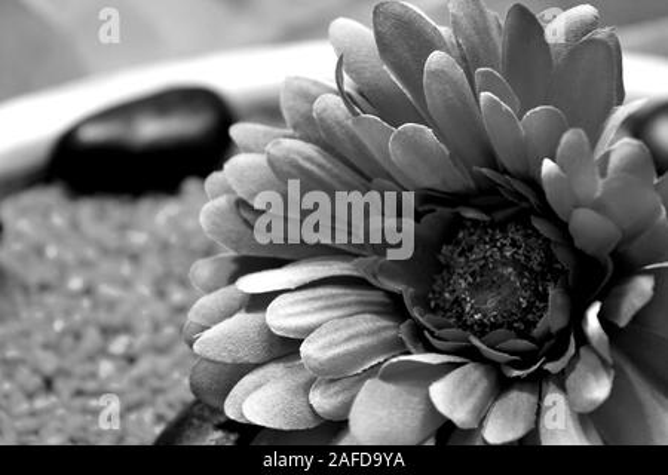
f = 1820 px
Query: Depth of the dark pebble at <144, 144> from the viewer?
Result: Close to 39.4 centimeters.
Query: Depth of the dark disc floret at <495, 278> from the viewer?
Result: Close to 25.9 centimeters.
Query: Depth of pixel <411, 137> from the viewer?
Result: Close to 24.9 centimeters.
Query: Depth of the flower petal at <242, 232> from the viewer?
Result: Close to 26.9 centimeters.
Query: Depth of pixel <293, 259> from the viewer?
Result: Close to 26.7 centimeters.
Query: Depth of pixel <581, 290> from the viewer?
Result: Close to 24.9 centimeters.
